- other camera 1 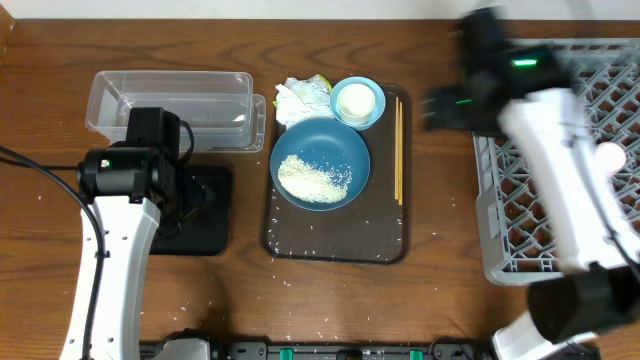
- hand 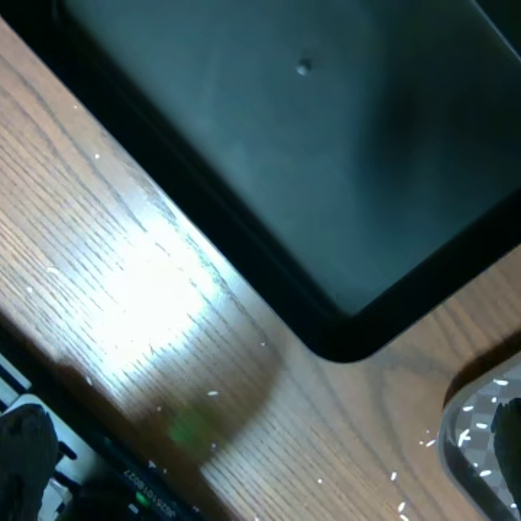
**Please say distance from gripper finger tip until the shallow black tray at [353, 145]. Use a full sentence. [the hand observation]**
Distance from the claw tips to the shallow black tray at [353, 145] is estimated at 0.193 meters.

